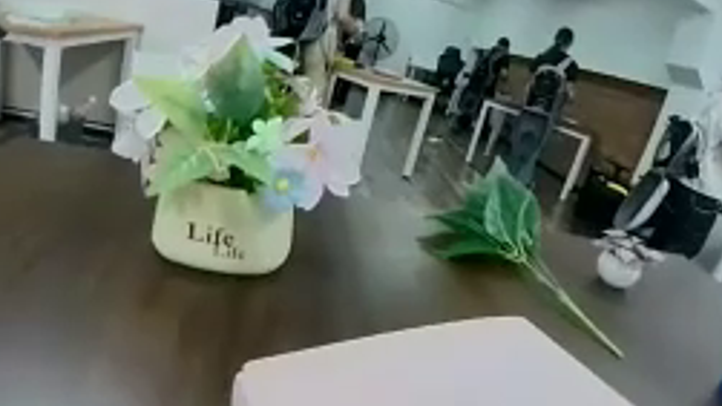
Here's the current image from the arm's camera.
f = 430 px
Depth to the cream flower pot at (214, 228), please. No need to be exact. 33 cm
